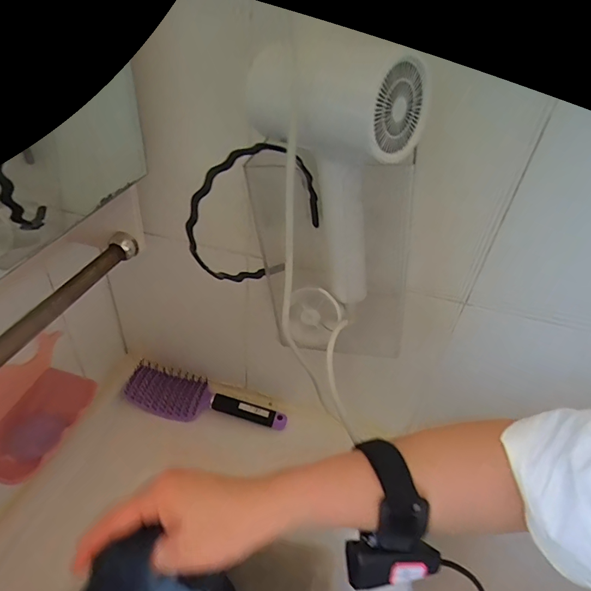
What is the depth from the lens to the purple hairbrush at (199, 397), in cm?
63.0
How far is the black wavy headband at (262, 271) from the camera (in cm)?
37.6
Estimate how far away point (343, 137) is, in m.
0.290
